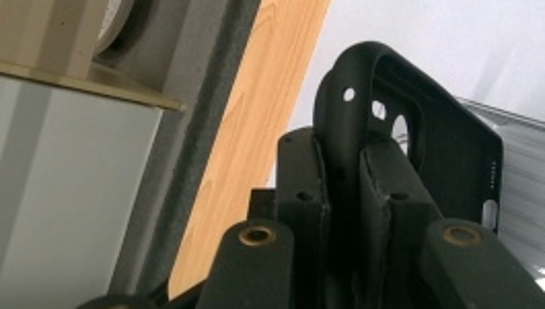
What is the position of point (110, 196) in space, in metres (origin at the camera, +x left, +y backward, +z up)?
(0.504, -1.412, -0.130)

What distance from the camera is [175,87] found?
60.22 inches

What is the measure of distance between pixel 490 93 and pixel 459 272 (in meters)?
0.202

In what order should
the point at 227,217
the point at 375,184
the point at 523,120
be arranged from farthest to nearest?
the point at 227,217 → the point at 523,120 → the point at 375,184

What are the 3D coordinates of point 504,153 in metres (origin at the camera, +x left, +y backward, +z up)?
(-0.120, -0.225, 0.001)

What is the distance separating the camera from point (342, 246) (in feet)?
0.304

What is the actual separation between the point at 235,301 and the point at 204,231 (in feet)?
1.181

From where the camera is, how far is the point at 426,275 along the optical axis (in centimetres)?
7.0

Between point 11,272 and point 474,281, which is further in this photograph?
point 11,272

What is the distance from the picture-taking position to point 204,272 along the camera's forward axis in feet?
1.329

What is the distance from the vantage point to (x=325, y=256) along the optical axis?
0.268ft

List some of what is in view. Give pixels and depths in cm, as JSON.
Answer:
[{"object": "case", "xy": [397, 202], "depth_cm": 7.6}]

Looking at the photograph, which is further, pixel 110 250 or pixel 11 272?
pixel 110 250

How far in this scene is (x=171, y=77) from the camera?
1554 millimetres

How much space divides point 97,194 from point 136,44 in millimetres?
649

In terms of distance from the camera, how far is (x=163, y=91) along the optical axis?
62.07 inches

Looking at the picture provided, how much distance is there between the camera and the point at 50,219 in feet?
4.284

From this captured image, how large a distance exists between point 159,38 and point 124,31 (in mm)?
264
